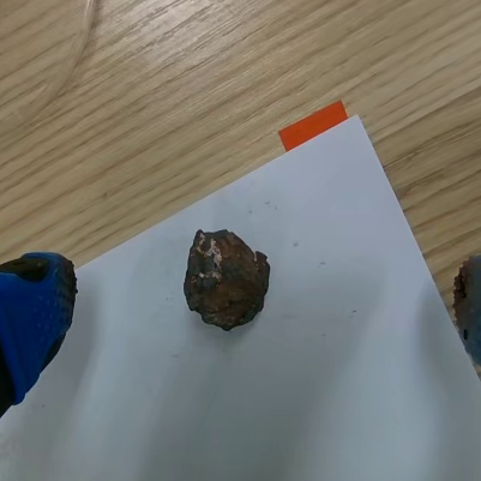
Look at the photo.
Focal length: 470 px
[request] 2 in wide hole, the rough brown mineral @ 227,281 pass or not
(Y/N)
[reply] Y.
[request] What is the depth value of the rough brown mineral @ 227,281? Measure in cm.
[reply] 11.6 cm.
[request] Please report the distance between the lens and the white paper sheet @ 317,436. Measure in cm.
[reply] 14.6 cm.
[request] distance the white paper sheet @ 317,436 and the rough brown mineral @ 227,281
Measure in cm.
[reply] 6.3 cm.
